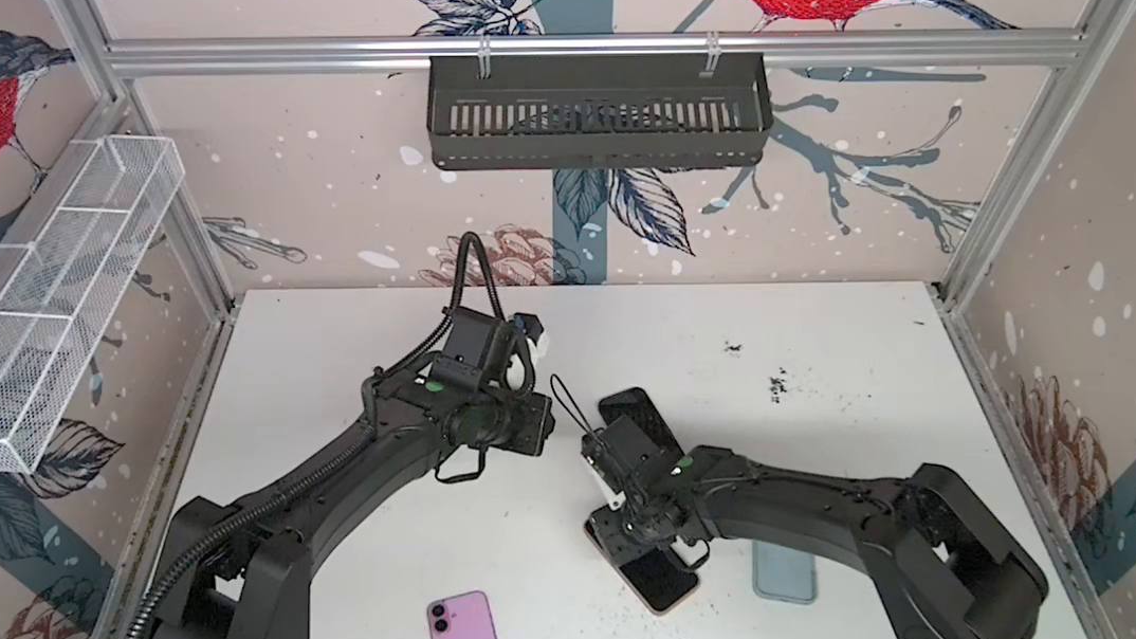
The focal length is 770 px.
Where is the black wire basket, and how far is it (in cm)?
(480, 115), 95.8 cm
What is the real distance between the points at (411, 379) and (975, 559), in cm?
45.6
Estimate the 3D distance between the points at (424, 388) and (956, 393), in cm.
83.0
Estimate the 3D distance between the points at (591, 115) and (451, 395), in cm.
56.2
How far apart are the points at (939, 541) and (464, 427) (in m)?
0.381
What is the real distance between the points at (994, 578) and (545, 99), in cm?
71.6
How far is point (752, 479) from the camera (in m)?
0.639
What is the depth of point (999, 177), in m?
1.100
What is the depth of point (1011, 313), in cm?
112.7
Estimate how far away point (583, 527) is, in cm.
95.1
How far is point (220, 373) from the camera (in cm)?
114.7
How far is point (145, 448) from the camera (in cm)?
109.1
